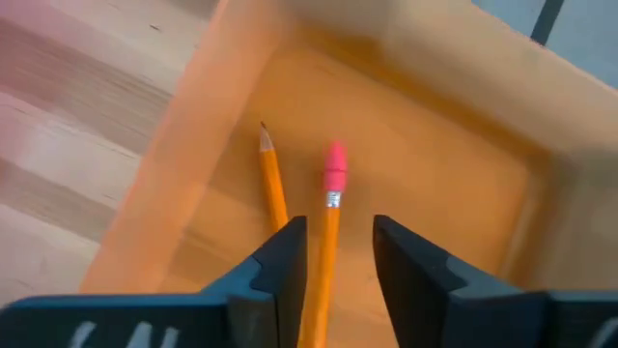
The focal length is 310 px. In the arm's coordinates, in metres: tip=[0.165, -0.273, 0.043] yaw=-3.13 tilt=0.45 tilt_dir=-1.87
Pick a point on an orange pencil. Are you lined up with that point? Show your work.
Orange pencil: pixel (275, 197)
Spot straight below the gripper: (324, 219)
Offset right in the picture ≈ -0.024 m
Offset up in the picture ≈ 0.010 m
Picture right, in the arm's axes = (cos(yaw), sin(yaw)) = (cos(-3.13), sin(-3.13)) = (-1.000, -0.012)
Picture up, in the arm's axes = (-sin(yaw), cos(yaw)) = (0.012, -1.000)
Move = offset right × picture right + offset up × picture up = -0.024 × (-1.000, -0.012) + 0.010 × (0.012, -1.000) = (0.024, -0.010) m
Target = tip + move = (0.165, -0.273) + (0.024, -0.010) = (0.189, -0.283) m
Distance to move = √(0.024² + (-0.010)²) = 0.026 m
Lined up (within 0.02 m)? 0.026 ≥ 0.02, so no
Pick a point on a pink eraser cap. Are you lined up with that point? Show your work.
Pink eraser cap: pixel (335, 172)
Spot straight below the gripper: (324, 219)
Offset right in the picture ≈ 0.005 m
Offset up in the picture ≈ 0.022 m
Picture right, in the arm's axes = (cos(yaw), sin(yaw)) = (cos(-3.13), sin(-3.13)) = (-1.000, -0.012)
Picture up, in the arm's axes = (-sin(yaw), cos(yaw)) = (0.012, -1.000)
Move = offset right × picture right + offset up × picture up = 0.005 × (-1.000, -0.012) + 0.022 × (0.012, -1.000) = (-0.005, -0.022) m
Target = tip + move = (0.165, -0.273) + (-0.005, -0.022) = (0.160, -0.295) m
Distance to move = √((-0.005)² + (-0.022)²) = 0.023 m
Lined up (within 0.02 m)? 0.023 ≥ 0.02, so no
